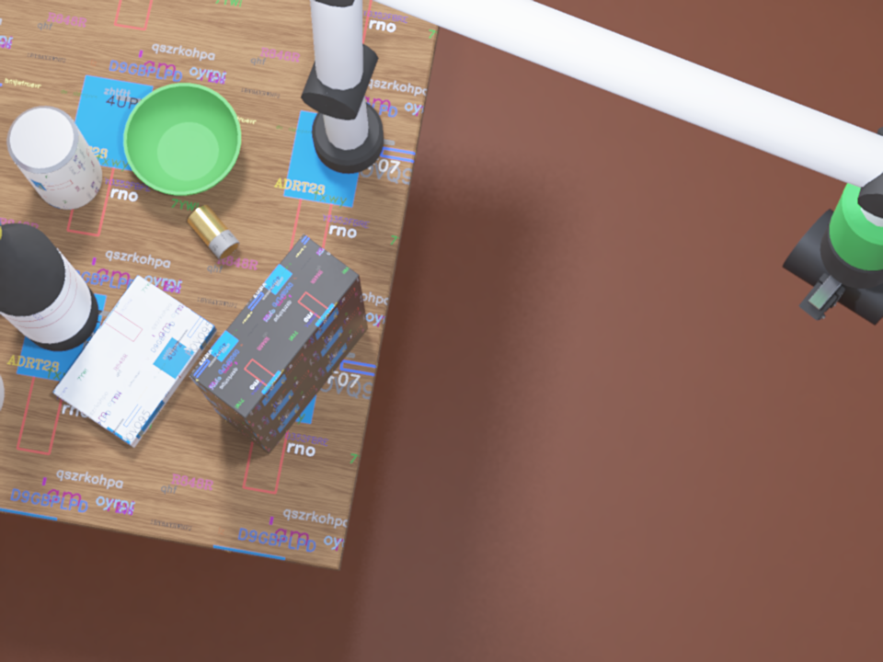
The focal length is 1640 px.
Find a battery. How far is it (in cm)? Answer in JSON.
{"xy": [213, 232], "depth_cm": 159.4}
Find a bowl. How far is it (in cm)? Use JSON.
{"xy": [182, 139], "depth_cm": 163.7}
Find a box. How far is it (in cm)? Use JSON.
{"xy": [135, 361], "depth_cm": 156.9}
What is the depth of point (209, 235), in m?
1.595
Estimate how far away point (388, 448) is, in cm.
226.4
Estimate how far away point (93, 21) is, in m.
1.668
